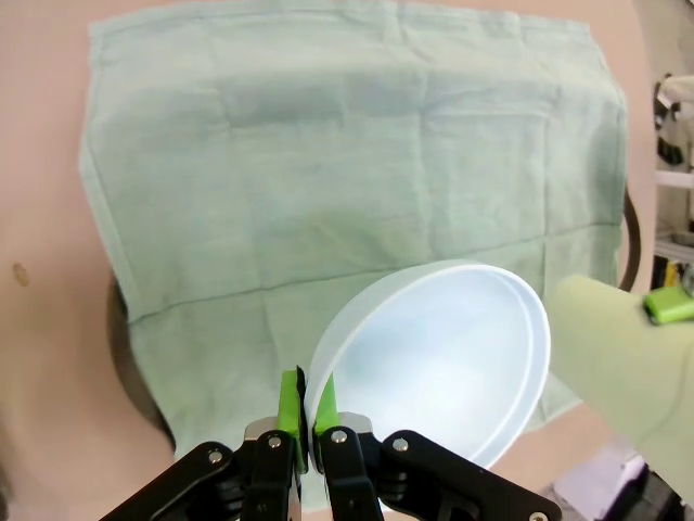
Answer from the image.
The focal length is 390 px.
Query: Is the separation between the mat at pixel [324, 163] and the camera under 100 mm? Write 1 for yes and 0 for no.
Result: 0
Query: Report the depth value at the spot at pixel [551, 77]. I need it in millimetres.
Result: 242 mm.
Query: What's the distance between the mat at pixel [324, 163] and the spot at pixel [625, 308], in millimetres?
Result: 185 mm.
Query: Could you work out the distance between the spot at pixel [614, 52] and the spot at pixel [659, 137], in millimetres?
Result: 2024 mm.
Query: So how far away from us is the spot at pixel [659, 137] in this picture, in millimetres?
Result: 1552 mm.
